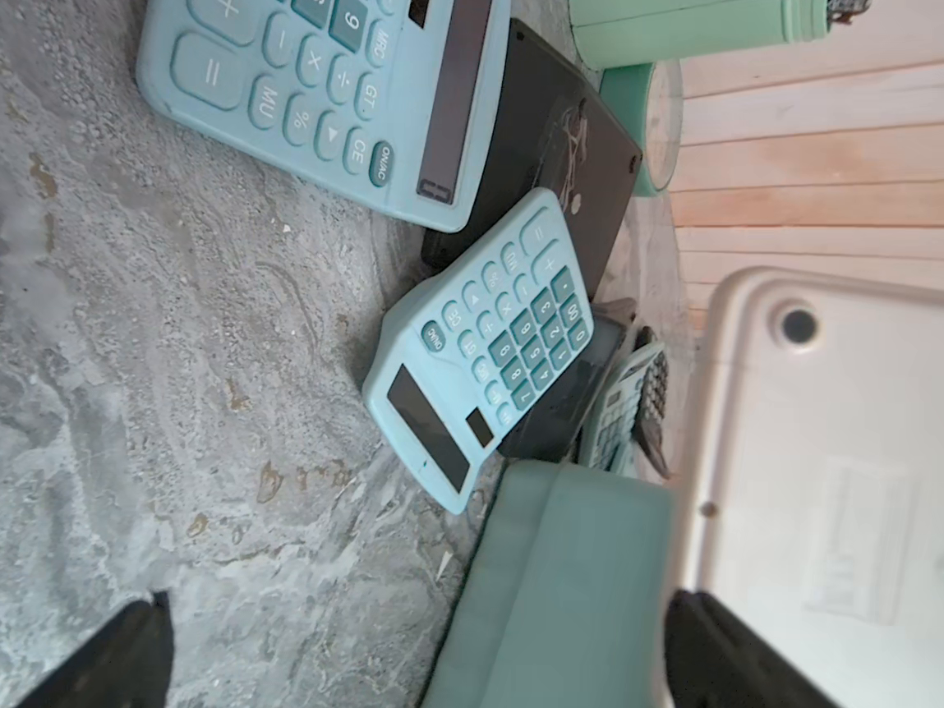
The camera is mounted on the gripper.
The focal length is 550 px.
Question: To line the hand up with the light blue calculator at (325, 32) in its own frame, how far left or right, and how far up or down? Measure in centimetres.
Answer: Left: 3.4 centimetres, then up: 7.9 centimetres.

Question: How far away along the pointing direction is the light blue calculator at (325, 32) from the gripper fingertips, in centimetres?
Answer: 16.5 centimetres.

